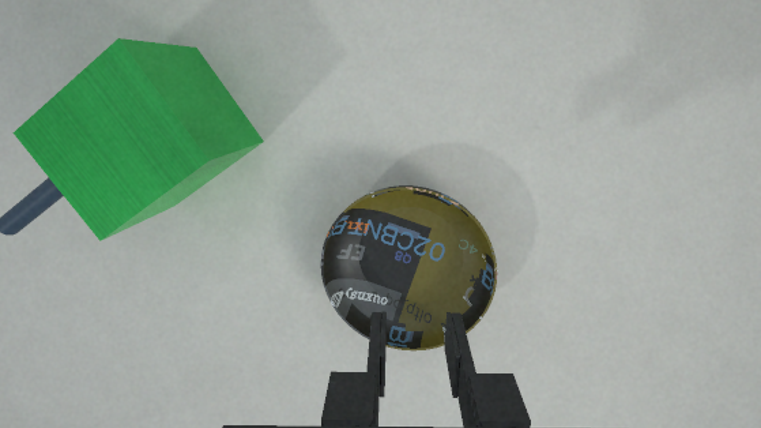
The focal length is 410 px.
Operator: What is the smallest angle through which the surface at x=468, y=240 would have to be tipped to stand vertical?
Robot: 58 degrees
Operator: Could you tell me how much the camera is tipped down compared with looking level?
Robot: 69 degrees
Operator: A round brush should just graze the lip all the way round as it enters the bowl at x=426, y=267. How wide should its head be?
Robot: 9.8 cm
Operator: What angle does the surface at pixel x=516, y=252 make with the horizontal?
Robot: 0 degrees
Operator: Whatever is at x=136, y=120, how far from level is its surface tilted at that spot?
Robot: 0 degrees
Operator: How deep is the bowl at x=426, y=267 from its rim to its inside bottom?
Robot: 2.1 cm
